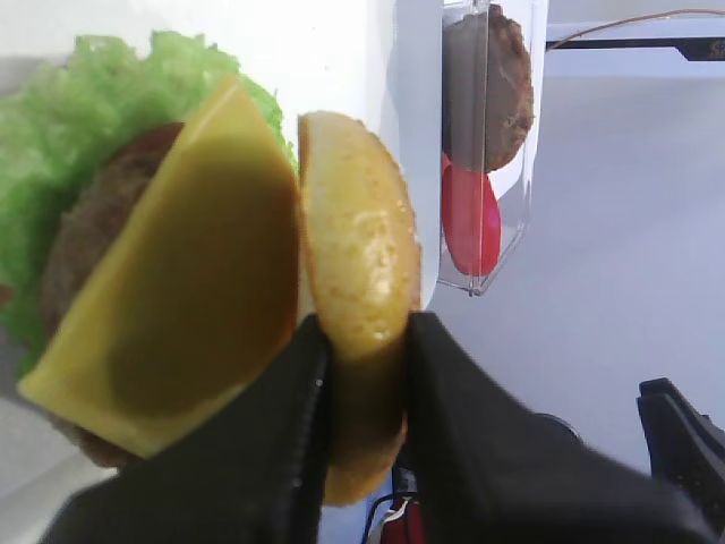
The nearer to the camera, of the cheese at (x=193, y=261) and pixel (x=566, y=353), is the cheese at (x=193, y=261).
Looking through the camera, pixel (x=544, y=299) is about 162.1 cm away.
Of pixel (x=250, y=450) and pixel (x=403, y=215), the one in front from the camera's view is pixel (x=250, y=450).
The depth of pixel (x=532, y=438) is 7.0 cm.
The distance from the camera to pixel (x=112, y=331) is 11.9 cm.
